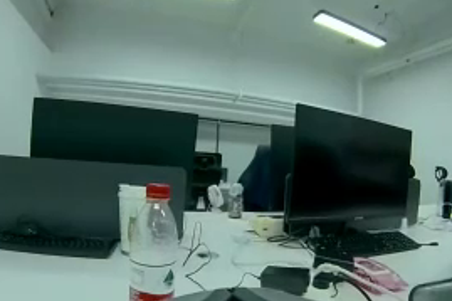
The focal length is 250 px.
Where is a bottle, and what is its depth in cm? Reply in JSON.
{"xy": [155, 242], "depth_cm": 31.2}
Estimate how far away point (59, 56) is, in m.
2.985
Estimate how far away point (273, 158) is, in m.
1.056
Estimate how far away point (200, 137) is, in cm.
412.5
